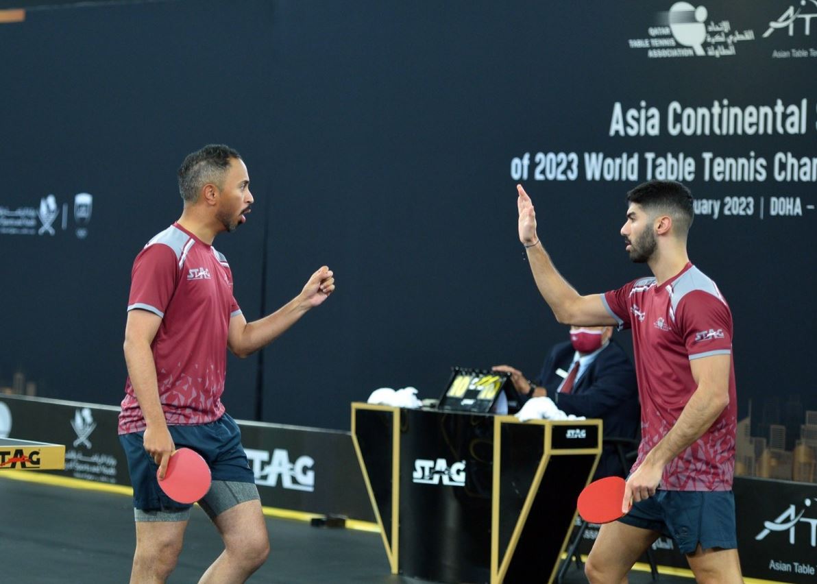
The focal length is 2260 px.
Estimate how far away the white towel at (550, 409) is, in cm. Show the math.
Endpoints: (516, 417), (584, 417)
Real size ≈ 31.2 cm
Size in the image = 584 - 516 = 68 px
Distance = focal length · real size / size in the image = 2260 · 31.2 / 68 = 1036.9 cm
